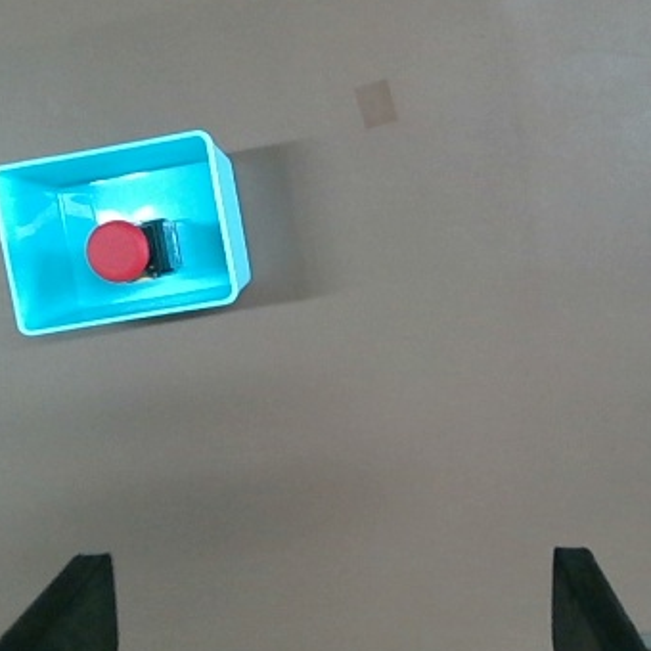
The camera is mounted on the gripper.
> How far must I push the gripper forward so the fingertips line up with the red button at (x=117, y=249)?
Approximately 297 millimetres.
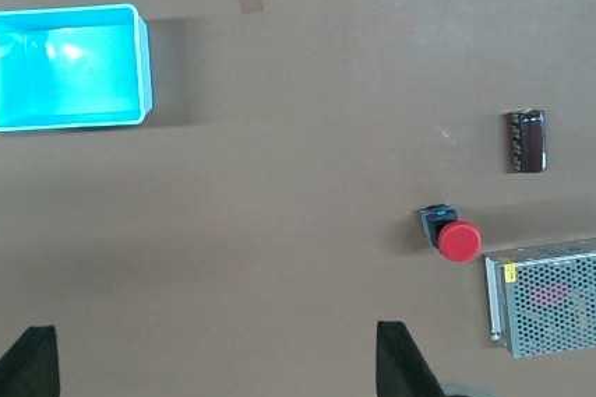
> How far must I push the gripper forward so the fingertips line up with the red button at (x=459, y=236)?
Approximately 324 millimetres.
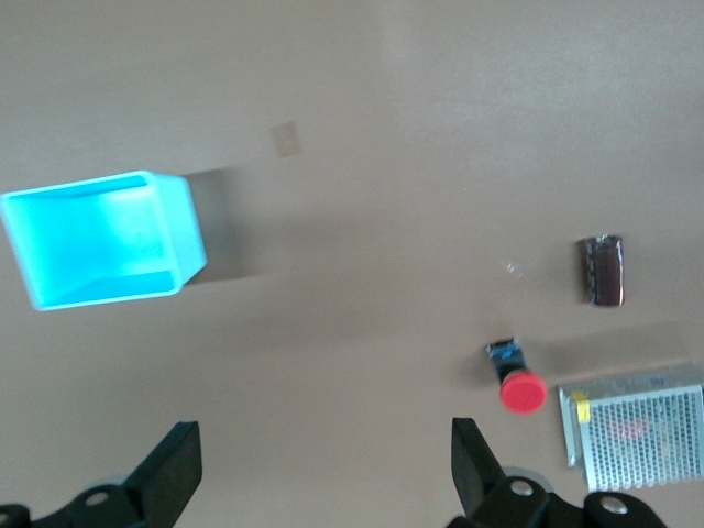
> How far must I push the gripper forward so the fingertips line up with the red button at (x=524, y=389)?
Approximately 188 millimetres.
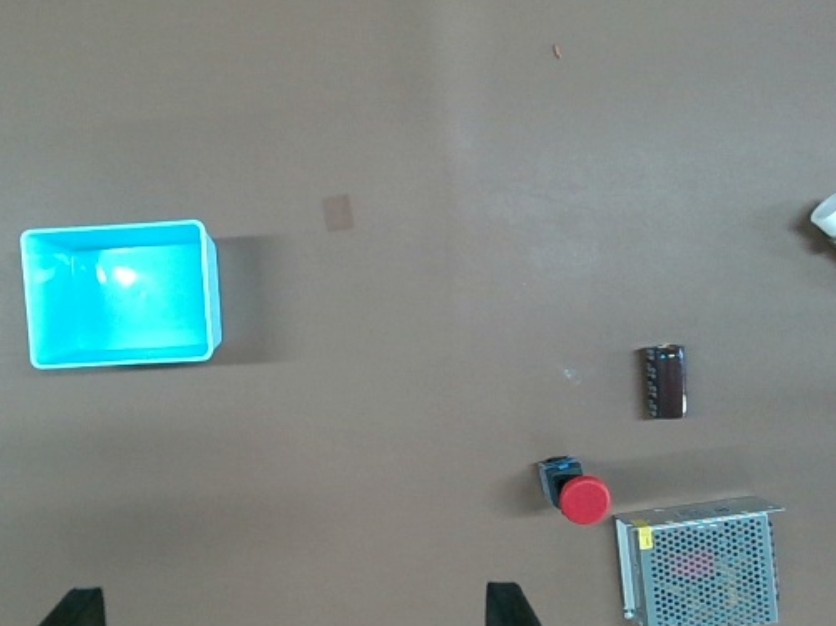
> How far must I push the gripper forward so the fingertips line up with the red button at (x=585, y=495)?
Approximately 326 millimetres.
